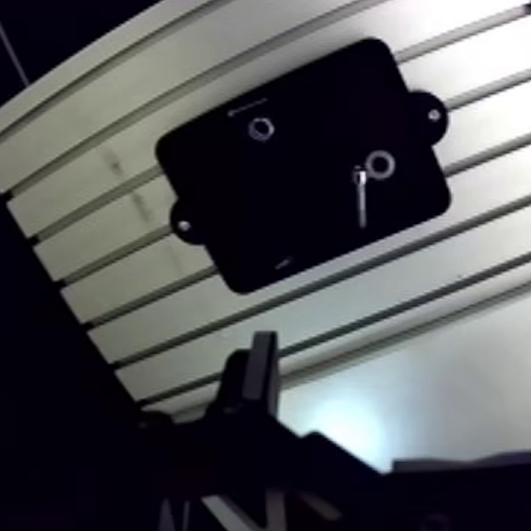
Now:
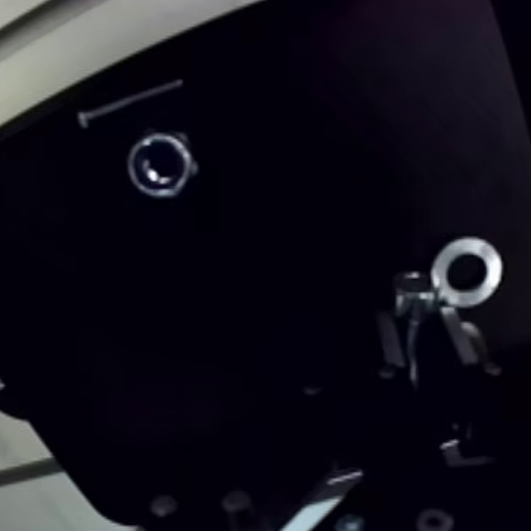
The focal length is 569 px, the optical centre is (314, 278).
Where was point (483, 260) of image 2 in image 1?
[386, 159]
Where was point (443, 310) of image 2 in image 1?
[371, 180]
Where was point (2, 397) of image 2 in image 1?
[188, 234]
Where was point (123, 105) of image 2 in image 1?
[246, 108]
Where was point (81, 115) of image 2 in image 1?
[230, 111]
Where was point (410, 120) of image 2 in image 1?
[350, 107]
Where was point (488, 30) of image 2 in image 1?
[376, 71]
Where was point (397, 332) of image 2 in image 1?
[352, 190]
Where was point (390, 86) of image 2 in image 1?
[341, 96]
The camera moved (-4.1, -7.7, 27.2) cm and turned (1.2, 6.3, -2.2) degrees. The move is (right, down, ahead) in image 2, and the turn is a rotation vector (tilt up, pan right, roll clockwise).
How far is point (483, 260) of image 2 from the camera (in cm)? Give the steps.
Match in image 1: (386, 159)
Lens distortion: small
With the camera's turn undone = (386, 159) rotated by (-1.2, -6.3, 2.2) degrees = (327, 174)
Parallax in x = 327 − 483 = -156 px
Pixels from centre = 327 − 314 = 13 px
Depth = (focal length × move right − pixels from centre × move ahead) / parallax = (569 × (-4.1) − 13 × 27.2) / (-156) = (-2332.9 − 353.6) / (-156) = -2686.5 / (-156) = 17.2 cm
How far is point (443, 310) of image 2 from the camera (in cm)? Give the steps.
Match in image 1: (371, 180)
Lens distortion: small
With the camera's turn undone = (371, 180) rotated by (-1.2, -6.3, 2.2) degrees = (312, 194)
Parallax in x = 312 − 443 = -131 px
Pixels from centre = 312 − 314 = -2 px
Depth = (focal length × move right − pixels from centre × move ahead) / parallax = (569 × (-4.1) − (-2) × 27.2) / (-131) = (-2332.9 − (-54.4)) / (-131) = -2278.5 / (-131) = 17.4 cm
